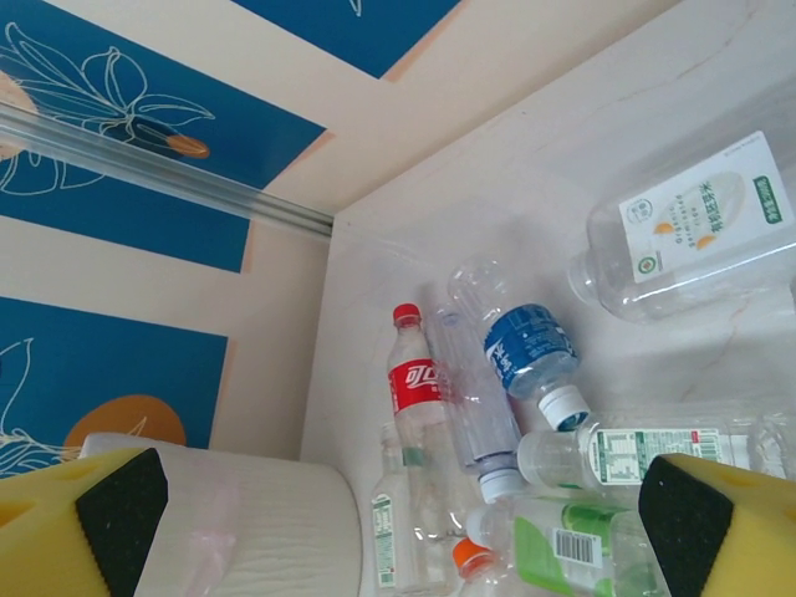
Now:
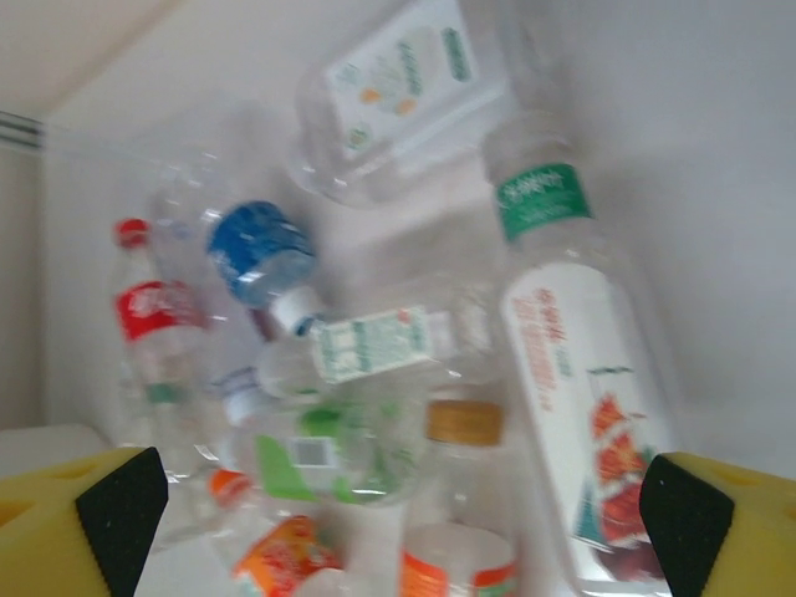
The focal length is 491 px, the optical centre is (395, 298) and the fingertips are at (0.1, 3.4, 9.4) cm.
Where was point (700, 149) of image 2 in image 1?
out of view
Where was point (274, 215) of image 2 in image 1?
[547, 319]
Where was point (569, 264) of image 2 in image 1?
out of view
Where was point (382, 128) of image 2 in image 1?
[675, 257]
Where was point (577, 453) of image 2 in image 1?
out of view
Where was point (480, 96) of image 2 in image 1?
[791, 238]
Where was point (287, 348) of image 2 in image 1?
[552, 441]
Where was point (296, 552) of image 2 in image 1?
out of view
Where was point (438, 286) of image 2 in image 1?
[733, 413]
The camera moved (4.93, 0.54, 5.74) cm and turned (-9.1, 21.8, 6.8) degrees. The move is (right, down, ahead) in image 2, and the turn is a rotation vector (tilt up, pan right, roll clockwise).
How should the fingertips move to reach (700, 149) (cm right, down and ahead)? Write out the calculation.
In image 1: out of view, so can't triangulate
Estimated depth: about 21.9 cm
Right of the camera: about 13.8 cm
Down from the camera: about -6.8 cm
From the fingertips = (right, down, depth) - fingertips = (13.8, -6.8, 21.9) - (0.1, 3.4, 9.4) = (13.7, -10.2, 12.5) cm
Would the fingertips close on that exact spot? no
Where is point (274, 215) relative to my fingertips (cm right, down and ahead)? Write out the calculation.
In image 1: (547, 319)
Lens distortion: small
Without the rotation = (547, 319) rotated by (9.1, -21.8, -6.8) degrees = (353, 234)
Disparity in x = 353 - 274 = 79 px
Pixels from centre = 353 - 395 = -42 px
Depth = (focal length * move right - pixels from centre * move ahead) / disparity = (491 * 4.93 - (-42) * 5.74) / 79 = (2420.63 - (-241.08)) / 79 = 2661.71 / 79 = 33.7 cm
Right of the camera = (x - centre x) * depth / focal length = (274 - 395) * 33.7 / 491 = -8.3 cm
Down from the camera = (y - centre y) * depth / focal length = (215 - 298) * 33.7 / 491 = -5.7 cm
From the fingertips = (right, down, depth) - fingertips = (-8.3, -5.7, 33.7) - (0.1, 3.4, 9.4) = (-8.4, -9.1, 24.3) cm
Would the fingertips close on that exact spot? no
